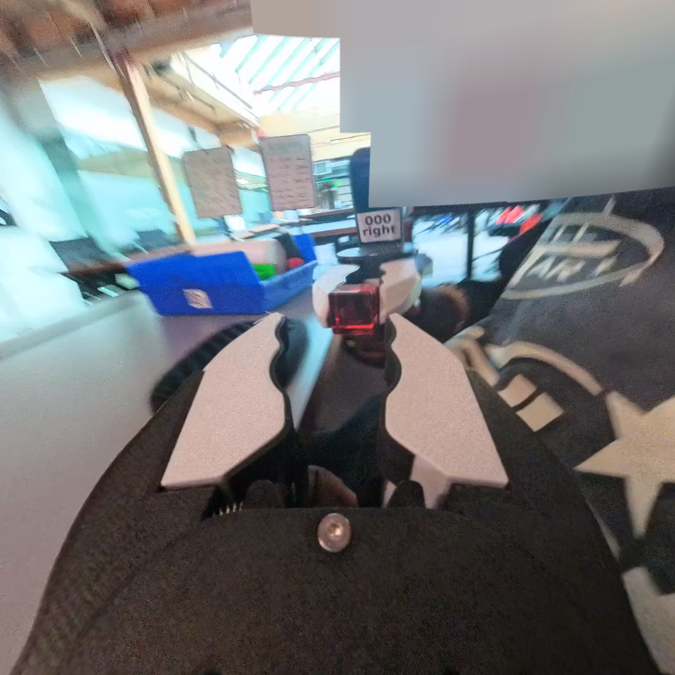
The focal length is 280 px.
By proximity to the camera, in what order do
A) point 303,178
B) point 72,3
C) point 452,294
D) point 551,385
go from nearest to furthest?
point 551,385 → point 452,294 → point 303,178 → point 72,3

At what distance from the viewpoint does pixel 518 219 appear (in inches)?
77.70

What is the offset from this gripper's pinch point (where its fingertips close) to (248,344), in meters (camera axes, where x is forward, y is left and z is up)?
(-0.040, 0.032, -0.012)

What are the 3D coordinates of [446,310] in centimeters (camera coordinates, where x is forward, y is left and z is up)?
(31.9, -12.2, 3.0)

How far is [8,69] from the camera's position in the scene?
373.0cm

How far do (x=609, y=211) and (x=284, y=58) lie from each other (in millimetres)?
6607

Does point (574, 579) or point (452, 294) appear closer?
point (574, 579)

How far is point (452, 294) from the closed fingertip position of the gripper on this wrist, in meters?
0.238

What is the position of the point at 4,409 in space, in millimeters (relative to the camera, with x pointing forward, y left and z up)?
(295, 347, -75)

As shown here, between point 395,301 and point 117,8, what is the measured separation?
567.5 cm

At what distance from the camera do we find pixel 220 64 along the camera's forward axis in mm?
4928

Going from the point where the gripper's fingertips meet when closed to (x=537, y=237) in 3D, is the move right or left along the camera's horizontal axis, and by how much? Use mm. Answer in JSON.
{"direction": "right", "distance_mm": 197}

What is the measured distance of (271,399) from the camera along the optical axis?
8.1 centimetres

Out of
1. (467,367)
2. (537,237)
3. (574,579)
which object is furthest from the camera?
(537,237)

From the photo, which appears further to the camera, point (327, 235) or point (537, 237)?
point (327, 235)

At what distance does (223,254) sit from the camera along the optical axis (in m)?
0.416

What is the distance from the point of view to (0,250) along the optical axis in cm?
376.6

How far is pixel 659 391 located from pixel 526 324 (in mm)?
91

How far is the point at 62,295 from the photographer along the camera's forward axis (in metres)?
4.429

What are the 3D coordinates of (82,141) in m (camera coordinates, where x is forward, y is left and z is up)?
(4.397, 3.965, 3.038)

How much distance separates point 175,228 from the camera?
4455 millimetres

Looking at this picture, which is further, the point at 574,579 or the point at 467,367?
the point at 467,367

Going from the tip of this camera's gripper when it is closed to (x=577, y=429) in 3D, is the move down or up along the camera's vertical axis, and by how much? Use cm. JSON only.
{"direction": "down", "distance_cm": 4.9}

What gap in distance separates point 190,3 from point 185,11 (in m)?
0.206

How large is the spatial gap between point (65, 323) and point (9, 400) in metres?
0.400

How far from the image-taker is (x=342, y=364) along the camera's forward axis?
28.3 centimetres

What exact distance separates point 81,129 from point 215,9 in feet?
9.274
